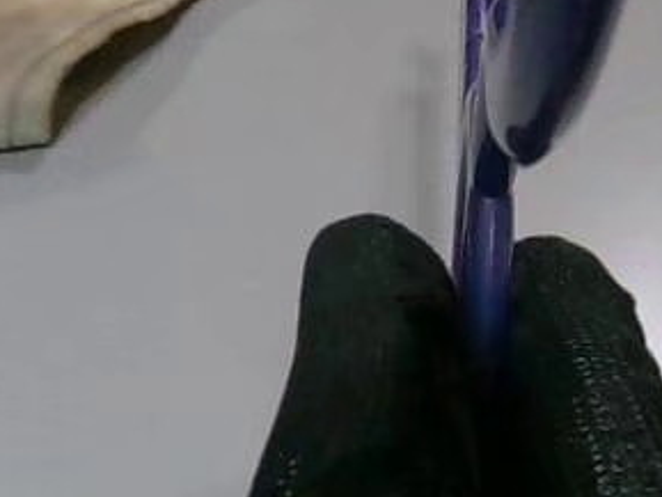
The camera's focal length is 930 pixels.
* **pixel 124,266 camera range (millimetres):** 278
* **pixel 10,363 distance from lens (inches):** 10
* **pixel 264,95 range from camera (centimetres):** 34
